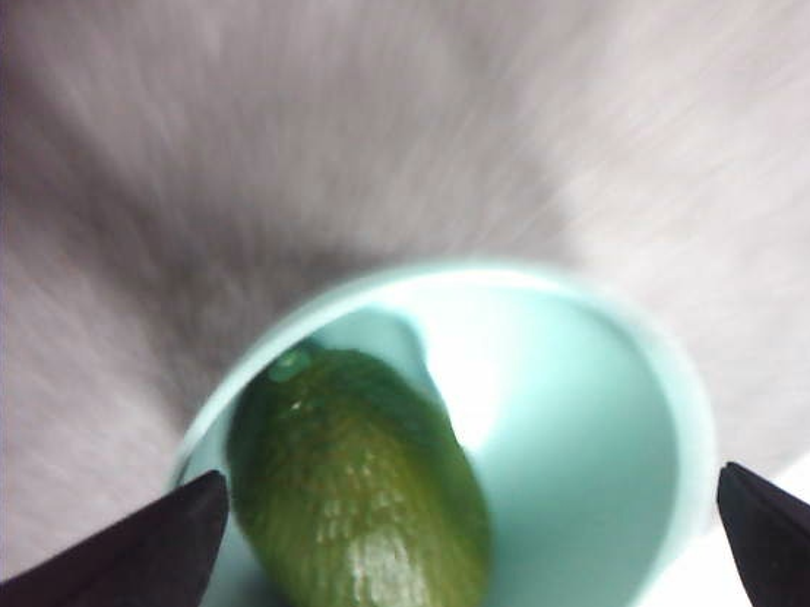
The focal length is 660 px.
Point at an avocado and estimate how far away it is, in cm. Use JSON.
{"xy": [358, 506], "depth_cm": 13.8}
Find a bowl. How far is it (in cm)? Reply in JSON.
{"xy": [576, 404], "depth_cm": 18.2}
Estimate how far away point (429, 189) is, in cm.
17.4
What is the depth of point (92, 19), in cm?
14.0
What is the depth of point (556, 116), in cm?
17.6
